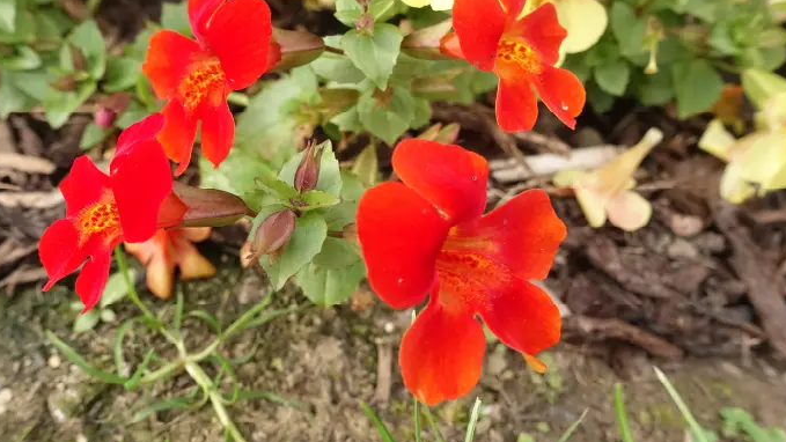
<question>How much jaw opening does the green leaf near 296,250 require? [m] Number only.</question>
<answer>0.014</answer>
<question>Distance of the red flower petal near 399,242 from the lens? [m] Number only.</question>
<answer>0.122</answer>
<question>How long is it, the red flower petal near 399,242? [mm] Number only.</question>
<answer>18</answer>
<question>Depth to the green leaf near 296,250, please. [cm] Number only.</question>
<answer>14.5</answer>
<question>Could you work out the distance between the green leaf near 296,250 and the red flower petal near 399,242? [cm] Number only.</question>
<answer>2.8</answer>
